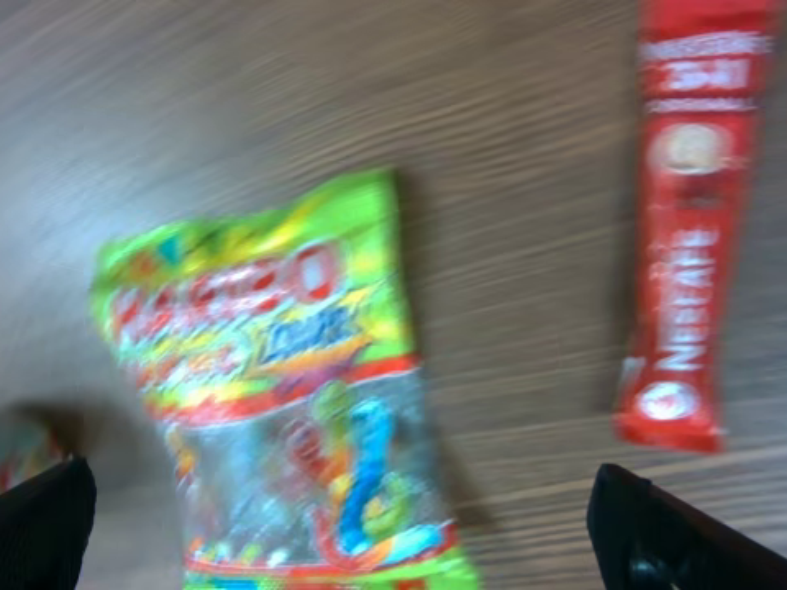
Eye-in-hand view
Relative to the jaws, the side-to-side position of the red-orange plastic packet is 11.7 cm to the right.
